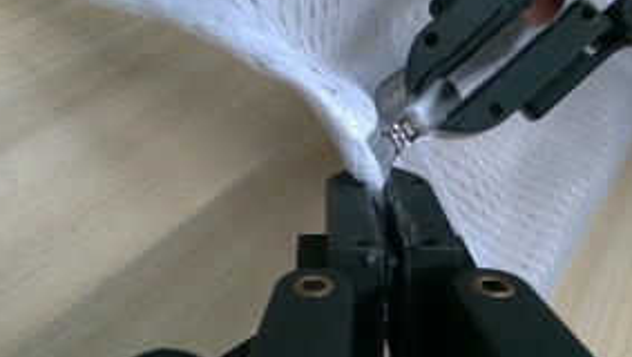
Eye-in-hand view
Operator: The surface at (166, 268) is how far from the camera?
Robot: 0.121 metres
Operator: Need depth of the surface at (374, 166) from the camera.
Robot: 0.095 metres
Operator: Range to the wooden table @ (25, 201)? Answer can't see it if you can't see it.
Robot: 0.114 metres
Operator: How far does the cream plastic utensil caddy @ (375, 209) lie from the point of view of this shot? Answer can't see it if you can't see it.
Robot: can't see it
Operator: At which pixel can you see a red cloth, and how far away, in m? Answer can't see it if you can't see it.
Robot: can't see it
